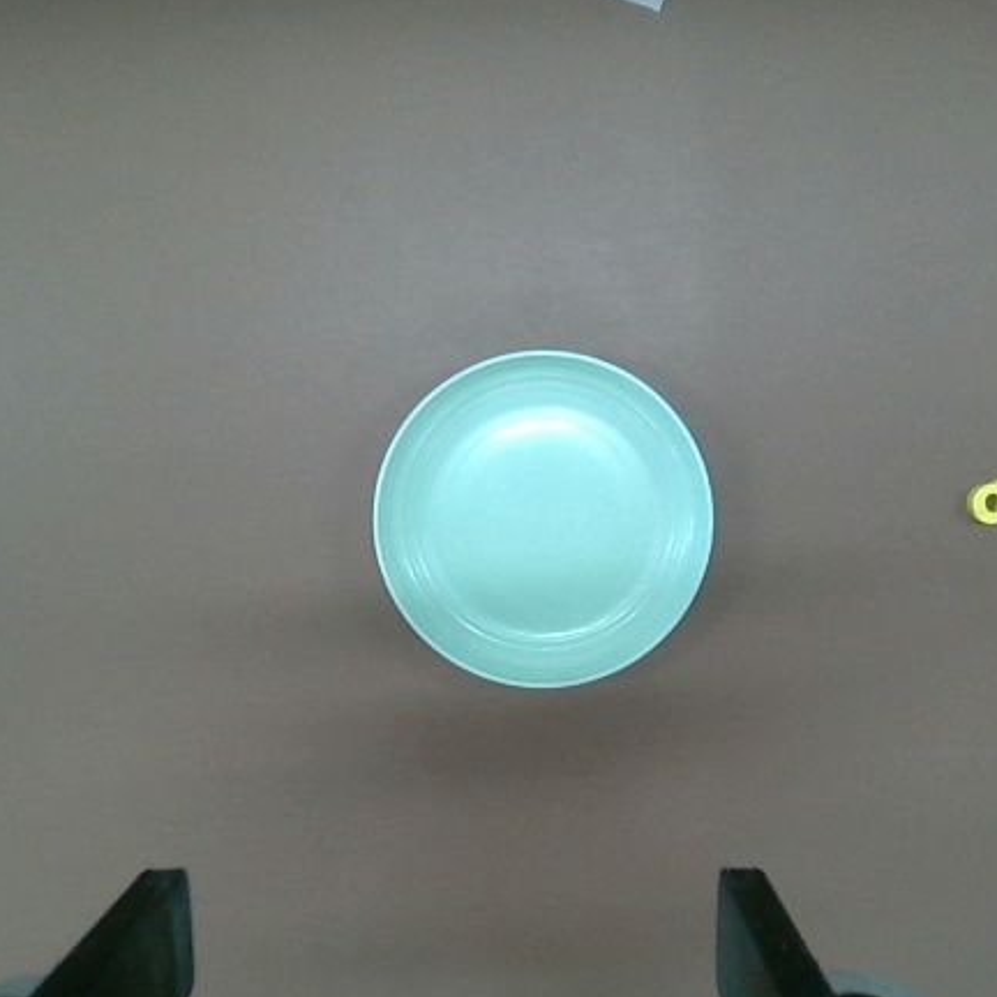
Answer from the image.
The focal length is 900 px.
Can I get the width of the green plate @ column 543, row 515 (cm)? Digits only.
19.5
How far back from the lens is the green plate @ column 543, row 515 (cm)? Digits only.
53.6
